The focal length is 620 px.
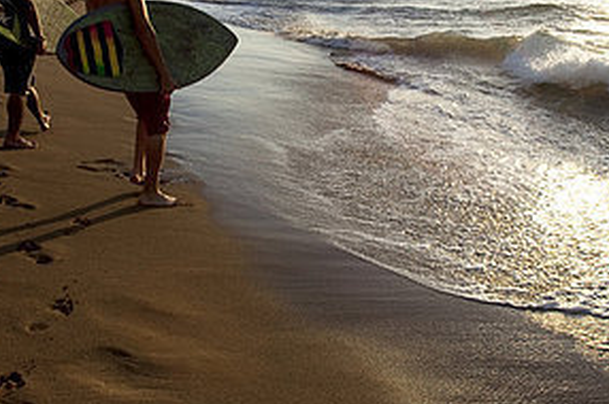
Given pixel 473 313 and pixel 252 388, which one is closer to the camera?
pixel 252 388

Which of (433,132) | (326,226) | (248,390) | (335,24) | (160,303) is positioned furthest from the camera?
(335,24)

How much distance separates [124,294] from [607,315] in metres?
2.33

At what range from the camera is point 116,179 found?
4638mm

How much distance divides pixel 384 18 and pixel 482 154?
635 inches

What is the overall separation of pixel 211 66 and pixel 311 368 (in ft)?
11.0

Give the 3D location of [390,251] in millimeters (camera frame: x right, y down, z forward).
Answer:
(519, 289, 3651)

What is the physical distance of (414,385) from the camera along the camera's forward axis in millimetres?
2464

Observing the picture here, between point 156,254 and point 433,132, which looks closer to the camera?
point 156,254

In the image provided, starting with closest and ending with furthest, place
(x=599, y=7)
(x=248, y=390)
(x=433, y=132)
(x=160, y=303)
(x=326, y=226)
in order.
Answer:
(x=248, y=390) → (x=160, y=303) → (x=326, y=226) → (x=433, y=132) → (x=599, y=7)

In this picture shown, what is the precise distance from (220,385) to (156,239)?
1476mm

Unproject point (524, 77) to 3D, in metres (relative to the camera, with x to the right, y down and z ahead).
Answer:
(3.74, -2.11, 9.98)

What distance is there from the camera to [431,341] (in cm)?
277

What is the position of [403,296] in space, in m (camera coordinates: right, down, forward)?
(0.51, 0.48, 3.16)

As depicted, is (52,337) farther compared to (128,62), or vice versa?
(128,62)

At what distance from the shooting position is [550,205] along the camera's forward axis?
14.3ft

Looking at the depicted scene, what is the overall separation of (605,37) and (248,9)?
12.8 meters

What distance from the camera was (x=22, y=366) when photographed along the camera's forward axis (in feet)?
7.87

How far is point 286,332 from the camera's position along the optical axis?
2.80m

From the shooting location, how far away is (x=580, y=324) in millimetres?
2902

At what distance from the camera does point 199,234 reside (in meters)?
3.79

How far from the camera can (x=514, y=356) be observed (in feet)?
8.73

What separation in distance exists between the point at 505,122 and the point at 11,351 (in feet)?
19.3
